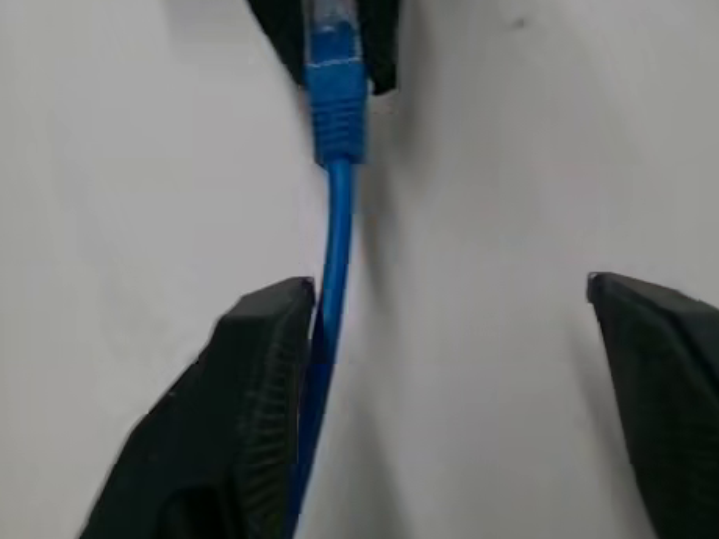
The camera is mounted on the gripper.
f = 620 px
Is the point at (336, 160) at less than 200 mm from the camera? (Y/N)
Y
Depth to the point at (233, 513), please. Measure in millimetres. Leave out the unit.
64
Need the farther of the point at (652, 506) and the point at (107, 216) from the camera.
point at (107, 216)
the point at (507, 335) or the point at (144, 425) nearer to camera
point at (144, 425)
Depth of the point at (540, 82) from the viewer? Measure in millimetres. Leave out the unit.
157
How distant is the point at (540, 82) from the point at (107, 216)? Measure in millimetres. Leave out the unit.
113
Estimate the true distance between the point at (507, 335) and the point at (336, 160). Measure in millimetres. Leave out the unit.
53
